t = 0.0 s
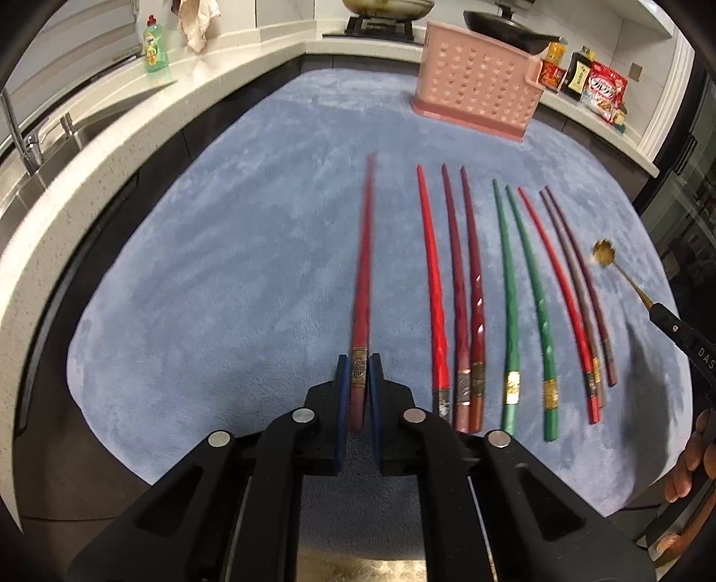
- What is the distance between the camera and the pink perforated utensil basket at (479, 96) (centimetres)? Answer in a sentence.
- It's about 28.2 cm away.
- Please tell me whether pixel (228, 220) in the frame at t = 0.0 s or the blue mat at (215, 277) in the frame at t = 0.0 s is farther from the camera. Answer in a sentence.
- Pixel (228, 220) in the frame at t = 0.0 s is the farther one.
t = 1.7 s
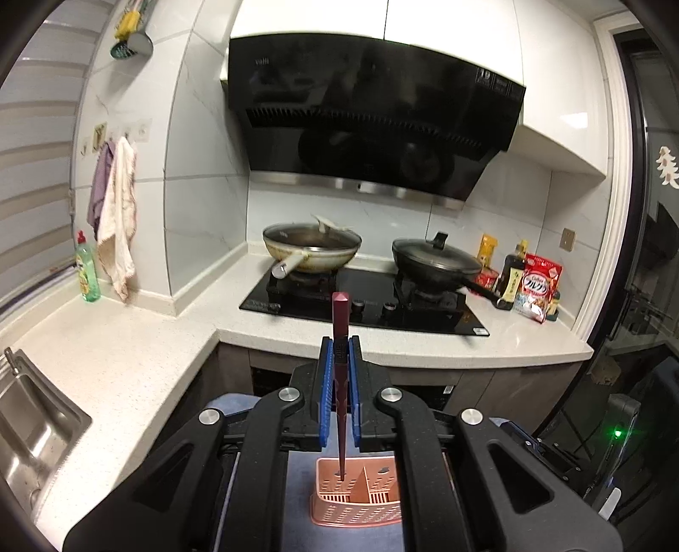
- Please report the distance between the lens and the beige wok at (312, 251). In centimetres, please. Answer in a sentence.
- I'd say 71.3 cm.
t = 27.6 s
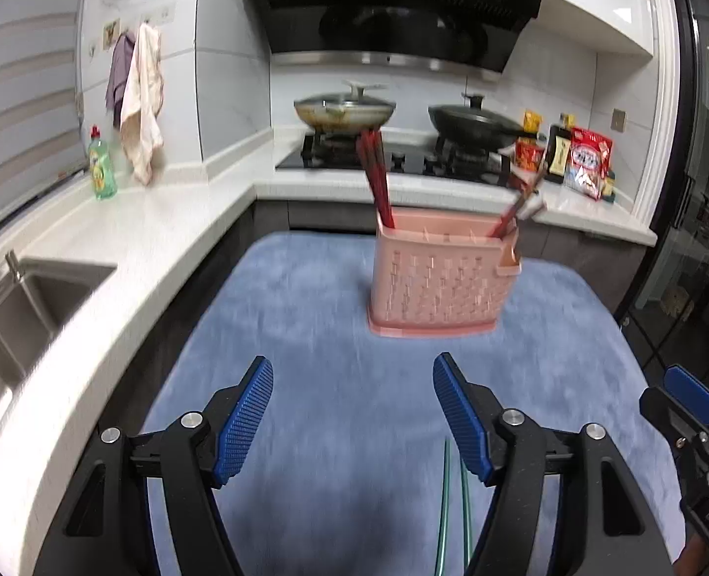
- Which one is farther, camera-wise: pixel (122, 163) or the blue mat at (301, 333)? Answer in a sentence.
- Pixel (122, 163) lies farther out.
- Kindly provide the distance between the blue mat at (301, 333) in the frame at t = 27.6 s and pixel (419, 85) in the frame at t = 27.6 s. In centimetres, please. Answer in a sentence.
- The distance is about 108.5 cm.
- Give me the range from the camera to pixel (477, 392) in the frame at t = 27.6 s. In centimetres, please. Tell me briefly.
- About 8.9 cm.
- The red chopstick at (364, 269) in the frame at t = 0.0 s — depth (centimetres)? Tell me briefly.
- Approximately 17.3 cm.
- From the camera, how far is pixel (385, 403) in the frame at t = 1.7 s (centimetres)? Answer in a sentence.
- It's about 7.3 cm away.
